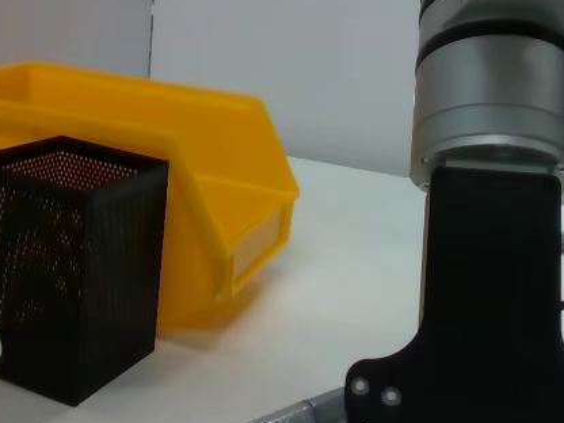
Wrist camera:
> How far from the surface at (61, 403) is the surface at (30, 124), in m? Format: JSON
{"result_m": 0.156}
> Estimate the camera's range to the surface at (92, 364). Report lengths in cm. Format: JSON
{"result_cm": 39.8}
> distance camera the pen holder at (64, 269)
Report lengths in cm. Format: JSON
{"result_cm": 37.6}
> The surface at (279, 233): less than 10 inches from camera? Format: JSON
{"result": false}
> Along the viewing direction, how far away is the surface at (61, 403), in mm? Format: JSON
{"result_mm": 396}
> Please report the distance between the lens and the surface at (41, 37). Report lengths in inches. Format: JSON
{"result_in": 28.5}
